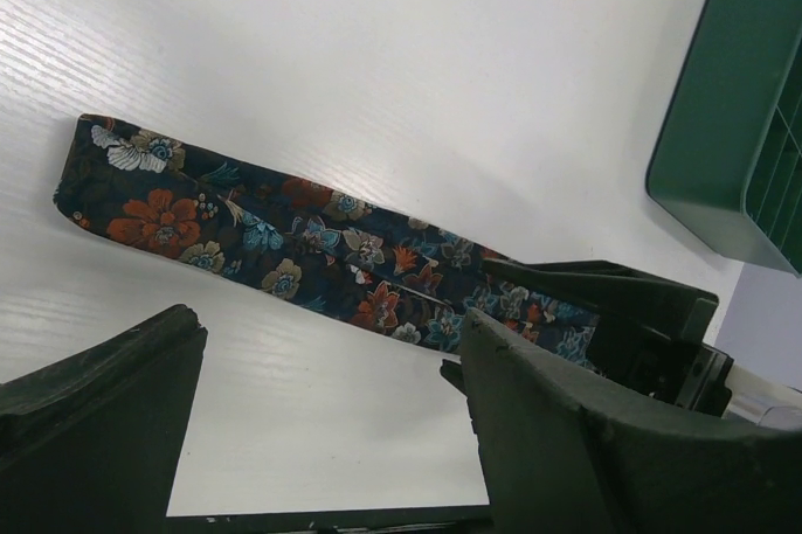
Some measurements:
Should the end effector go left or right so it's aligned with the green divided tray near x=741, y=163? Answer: right
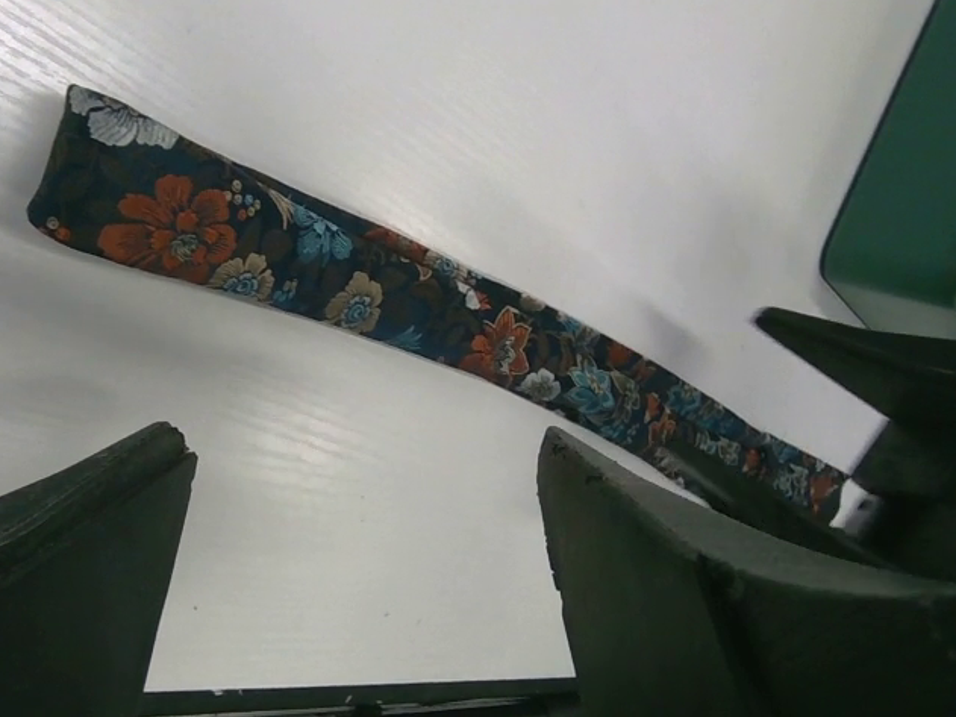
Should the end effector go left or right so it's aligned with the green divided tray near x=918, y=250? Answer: right
